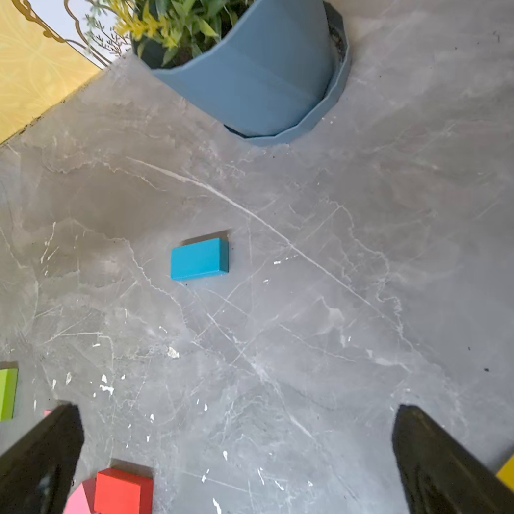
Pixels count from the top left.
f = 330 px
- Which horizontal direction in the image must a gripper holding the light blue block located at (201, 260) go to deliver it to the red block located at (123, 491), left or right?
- Left.
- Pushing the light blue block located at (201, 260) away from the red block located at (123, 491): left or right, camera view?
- Right.
